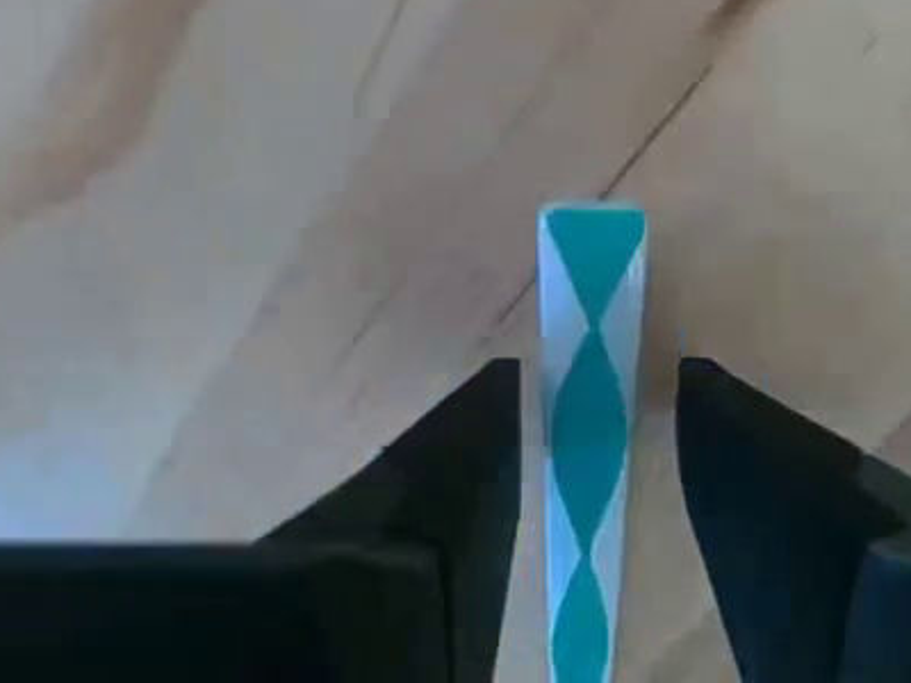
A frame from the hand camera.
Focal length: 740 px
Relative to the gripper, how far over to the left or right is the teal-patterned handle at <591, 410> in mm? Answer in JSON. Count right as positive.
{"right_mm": -2}
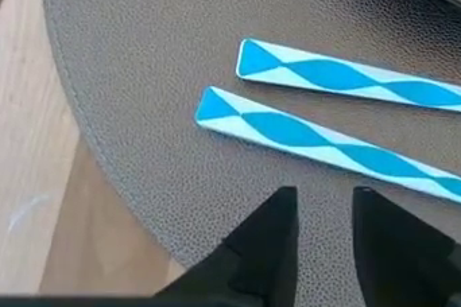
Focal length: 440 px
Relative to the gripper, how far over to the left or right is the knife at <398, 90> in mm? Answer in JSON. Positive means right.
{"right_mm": 31}
